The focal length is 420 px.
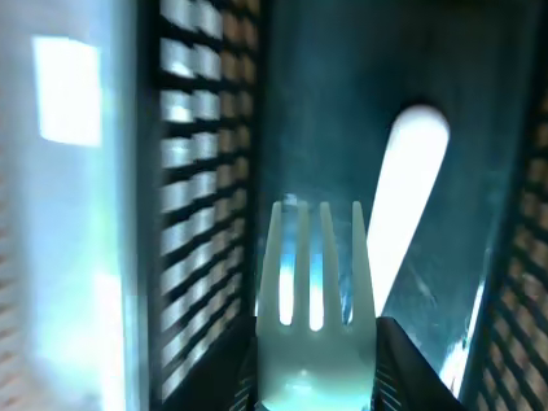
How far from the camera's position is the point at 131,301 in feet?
0.387

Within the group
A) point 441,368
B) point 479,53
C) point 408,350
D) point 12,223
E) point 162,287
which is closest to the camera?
point 408,350

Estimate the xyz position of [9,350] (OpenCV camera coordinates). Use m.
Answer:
(-0.132, 0.073, 0.225)

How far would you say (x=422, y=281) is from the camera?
0.594 feet

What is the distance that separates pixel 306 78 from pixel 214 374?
0.131m

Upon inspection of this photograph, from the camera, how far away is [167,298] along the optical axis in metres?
0.130

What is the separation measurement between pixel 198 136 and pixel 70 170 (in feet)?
0.360

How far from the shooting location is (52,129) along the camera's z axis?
210 millimetres

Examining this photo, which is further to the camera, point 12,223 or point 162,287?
point 12,223

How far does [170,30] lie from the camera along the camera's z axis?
0.362ft

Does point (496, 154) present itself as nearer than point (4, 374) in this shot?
Yes

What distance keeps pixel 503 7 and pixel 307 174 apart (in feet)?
0.326

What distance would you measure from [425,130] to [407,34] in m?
0.038

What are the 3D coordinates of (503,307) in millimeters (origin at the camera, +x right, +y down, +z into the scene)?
(98, 44, 171)

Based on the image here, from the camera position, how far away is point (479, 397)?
0.184 meters

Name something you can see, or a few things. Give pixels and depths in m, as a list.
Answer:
- white fork (316, 361): 0.096 m

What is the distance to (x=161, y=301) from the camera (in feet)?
0.416

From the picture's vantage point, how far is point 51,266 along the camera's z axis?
9.07 inches
